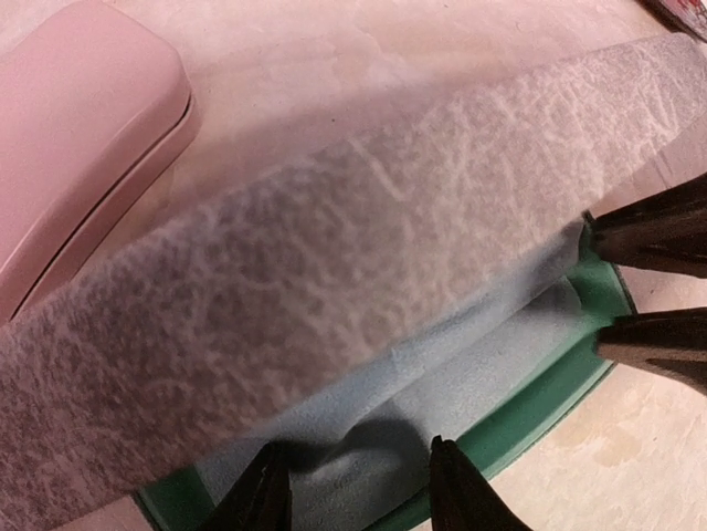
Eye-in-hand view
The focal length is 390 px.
(1) How far must the arm move sideways so the gripper is aligned with the pink case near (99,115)? (Unit: cm)
Solution: For the pink case: 6.5 centimetres left.
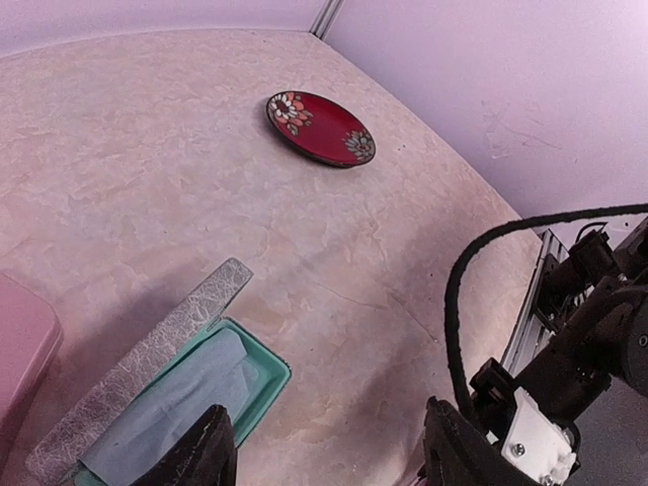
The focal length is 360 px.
(2) How far must the arm move sideways so the gripper is aligned with the pink case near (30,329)? (Unit: cm)
Solution: For the pink case: 17.8 centimetres left.
